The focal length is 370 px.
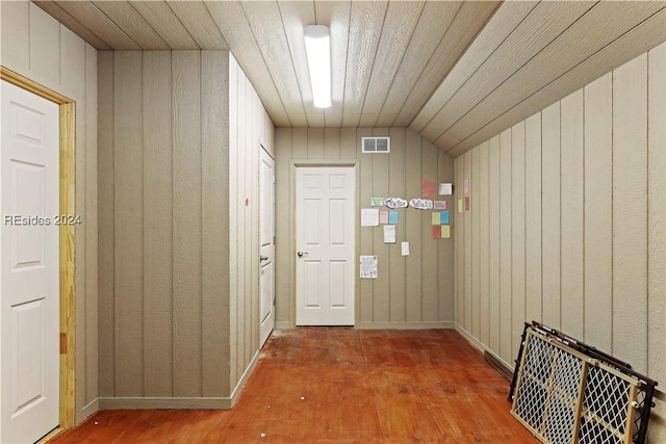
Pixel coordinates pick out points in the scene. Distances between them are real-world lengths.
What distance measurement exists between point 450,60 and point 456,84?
30cm

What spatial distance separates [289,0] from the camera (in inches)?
78.6

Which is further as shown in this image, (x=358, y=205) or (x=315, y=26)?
(x=358, y=205)

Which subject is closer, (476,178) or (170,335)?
(170,335)

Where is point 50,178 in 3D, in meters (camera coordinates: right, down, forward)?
(-1.70, -0.26, 2.25)

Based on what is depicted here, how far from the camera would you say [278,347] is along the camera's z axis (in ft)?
12.8

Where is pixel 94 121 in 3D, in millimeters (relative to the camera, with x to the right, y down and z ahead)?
(-1639, -693, 2562)

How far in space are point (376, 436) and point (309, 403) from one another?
59 cm

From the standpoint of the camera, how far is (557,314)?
2531 mm

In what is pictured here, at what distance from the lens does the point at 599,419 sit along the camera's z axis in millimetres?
1897

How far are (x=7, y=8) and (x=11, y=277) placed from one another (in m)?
1.38

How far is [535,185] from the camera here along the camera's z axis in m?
2.81

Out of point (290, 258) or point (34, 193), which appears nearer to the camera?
point (34, 193)

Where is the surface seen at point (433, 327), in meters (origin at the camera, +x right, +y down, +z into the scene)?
(1.23, 1.29, 4.57)

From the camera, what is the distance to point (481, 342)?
3754 mm

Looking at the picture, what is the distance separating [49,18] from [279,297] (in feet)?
11.1

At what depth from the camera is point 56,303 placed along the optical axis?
2.30 metres

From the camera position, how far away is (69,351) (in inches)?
92.3

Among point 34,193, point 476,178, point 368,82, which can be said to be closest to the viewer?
point 34,193

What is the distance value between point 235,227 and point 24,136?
52.0 inches

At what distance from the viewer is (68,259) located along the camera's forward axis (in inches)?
92.5

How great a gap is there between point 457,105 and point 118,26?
8.65 feet

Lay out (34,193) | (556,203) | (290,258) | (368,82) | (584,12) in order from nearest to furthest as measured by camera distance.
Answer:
1. (584,12)
2. (34,193)
3. (556,203)
4. (368,82)
5. (290,258)
